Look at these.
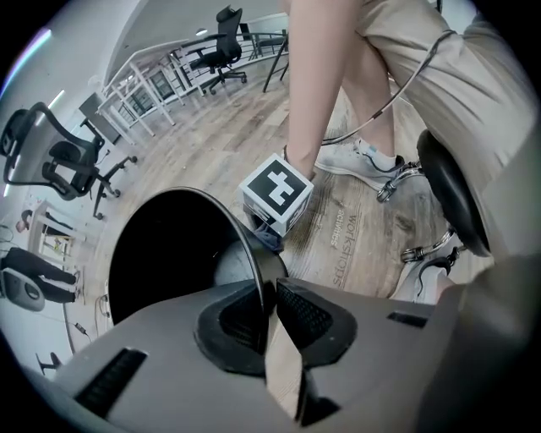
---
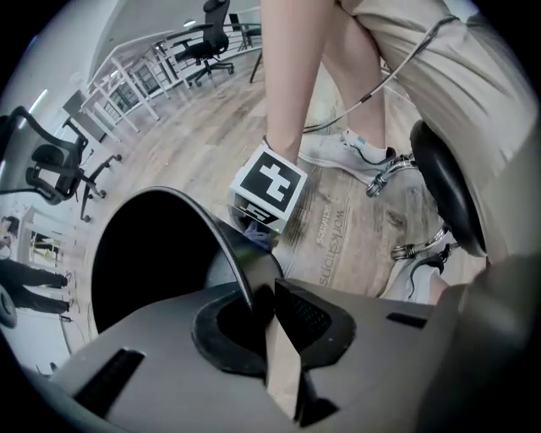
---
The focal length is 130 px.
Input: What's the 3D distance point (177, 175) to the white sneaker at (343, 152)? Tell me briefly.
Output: Looks like 23.6 in.
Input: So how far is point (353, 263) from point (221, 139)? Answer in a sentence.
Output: My estimate is 25.1 in.
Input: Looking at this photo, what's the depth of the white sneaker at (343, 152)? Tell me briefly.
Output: Maybe 11.7 in.
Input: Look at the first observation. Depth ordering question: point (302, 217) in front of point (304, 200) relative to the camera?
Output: No
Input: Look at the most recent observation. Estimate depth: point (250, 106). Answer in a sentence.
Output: The depth is 21.7 in.
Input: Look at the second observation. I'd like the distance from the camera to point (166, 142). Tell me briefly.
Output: 22.1 in from the camera.
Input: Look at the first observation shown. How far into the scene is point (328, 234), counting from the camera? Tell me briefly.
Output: 12.6 in from the camera.
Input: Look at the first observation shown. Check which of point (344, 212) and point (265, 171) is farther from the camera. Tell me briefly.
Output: Farther: point (344, 212)
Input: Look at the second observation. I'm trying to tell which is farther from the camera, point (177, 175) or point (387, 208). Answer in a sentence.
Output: Point (177, 175) is further.
